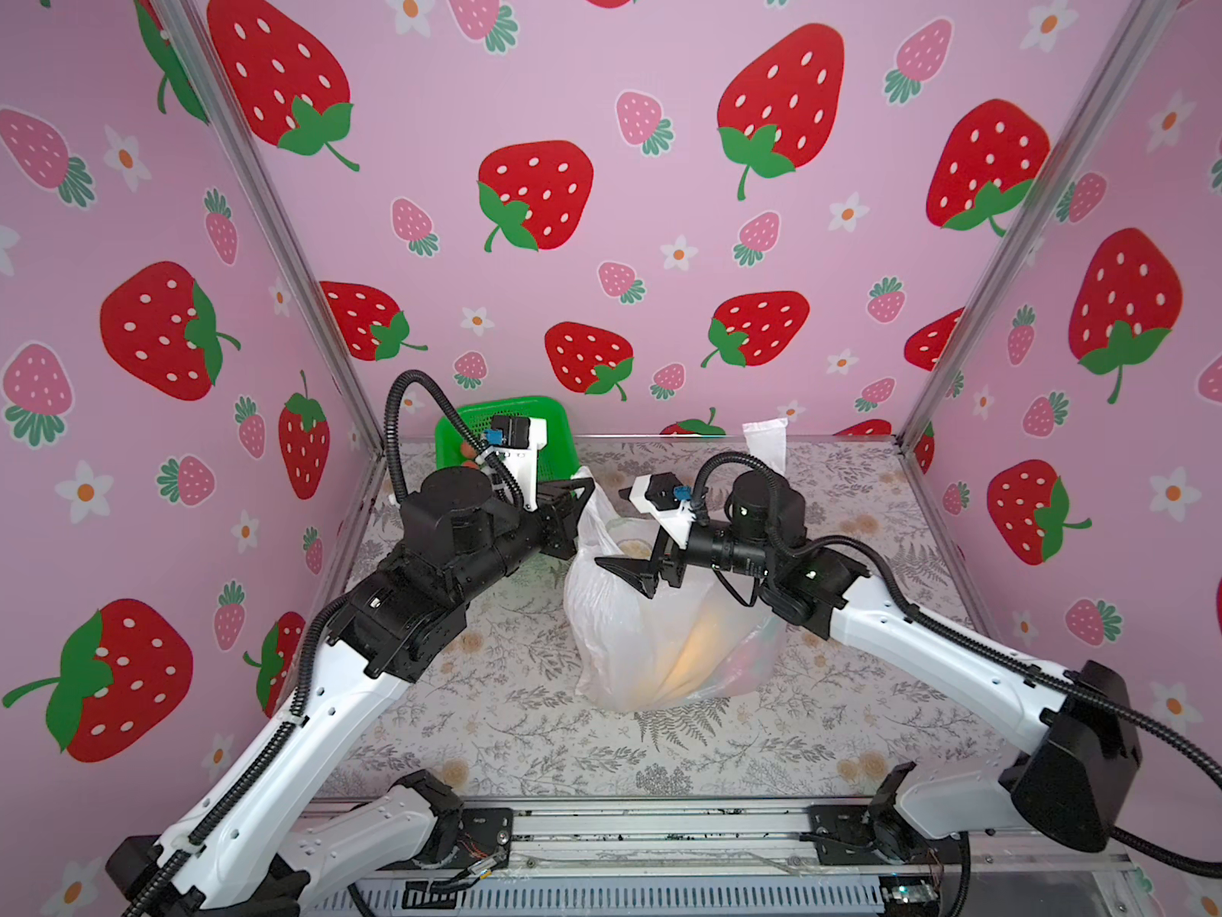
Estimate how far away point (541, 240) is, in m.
0.933
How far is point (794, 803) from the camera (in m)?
0.792
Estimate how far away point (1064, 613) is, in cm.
84.0
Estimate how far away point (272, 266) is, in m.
0.915
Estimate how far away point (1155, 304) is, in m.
0.698
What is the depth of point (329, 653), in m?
0.433
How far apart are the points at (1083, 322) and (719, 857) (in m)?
0.917
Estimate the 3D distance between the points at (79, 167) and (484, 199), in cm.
48.2
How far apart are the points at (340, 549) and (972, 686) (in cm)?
106.4
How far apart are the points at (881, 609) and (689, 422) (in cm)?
78.4
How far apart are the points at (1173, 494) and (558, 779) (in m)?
0.870
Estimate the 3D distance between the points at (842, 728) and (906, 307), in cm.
75.4
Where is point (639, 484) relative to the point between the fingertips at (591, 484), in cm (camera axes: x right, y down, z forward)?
5.3, 0.1, -4.2
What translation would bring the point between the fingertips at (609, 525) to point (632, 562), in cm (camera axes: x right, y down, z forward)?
2.6, 3.7, -6.6
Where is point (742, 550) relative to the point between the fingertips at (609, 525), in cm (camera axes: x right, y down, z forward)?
14.6, 2.3, -8.2
